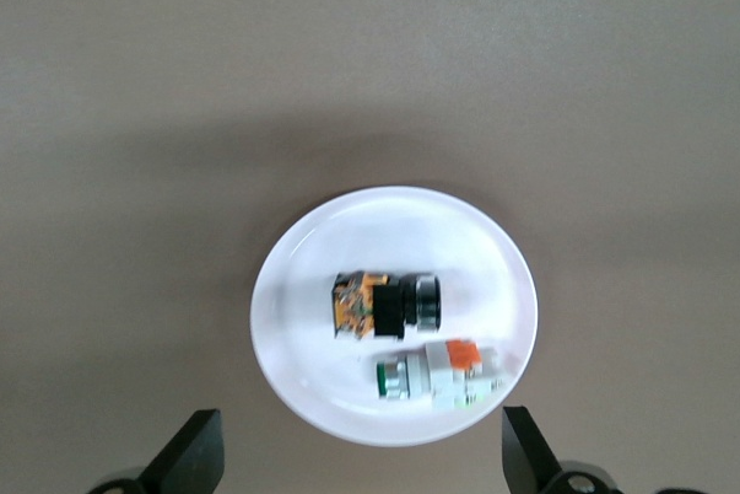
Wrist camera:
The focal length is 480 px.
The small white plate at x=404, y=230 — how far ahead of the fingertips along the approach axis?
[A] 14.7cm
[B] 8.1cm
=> A
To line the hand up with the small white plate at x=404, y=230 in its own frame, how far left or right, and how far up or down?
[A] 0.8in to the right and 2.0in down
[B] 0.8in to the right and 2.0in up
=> B
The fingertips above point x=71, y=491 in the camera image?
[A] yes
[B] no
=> A
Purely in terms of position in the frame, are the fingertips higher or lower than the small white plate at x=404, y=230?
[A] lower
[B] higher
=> A
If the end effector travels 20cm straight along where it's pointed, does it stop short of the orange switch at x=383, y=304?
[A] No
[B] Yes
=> A
